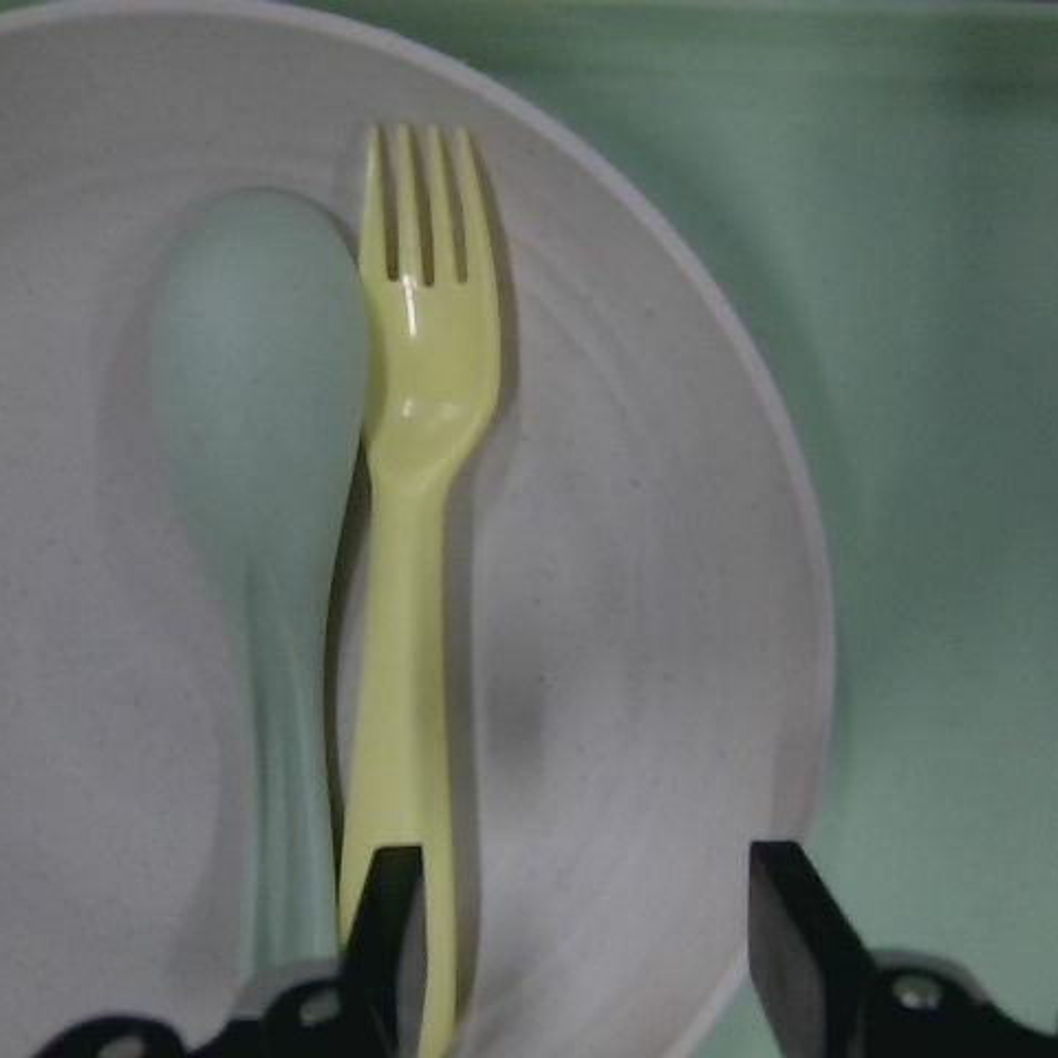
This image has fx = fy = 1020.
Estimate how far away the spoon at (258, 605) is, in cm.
18.2
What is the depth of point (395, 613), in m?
0.18
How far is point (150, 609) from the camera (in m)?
0.18
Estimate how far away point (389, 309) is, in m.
0.17
